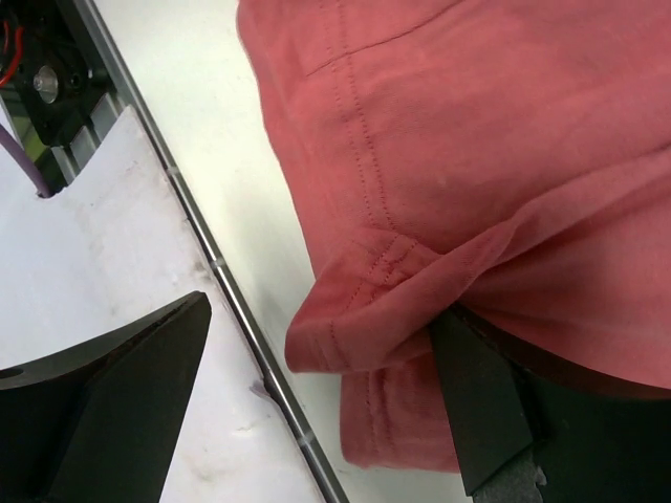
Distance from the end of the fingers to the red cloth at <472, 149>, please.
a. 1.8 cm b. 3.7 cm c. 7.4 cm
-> c.
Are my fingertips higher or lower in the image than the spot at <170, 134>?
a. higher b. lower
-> b.
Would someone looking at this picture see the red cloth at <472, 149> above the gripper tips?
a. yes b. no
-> a.
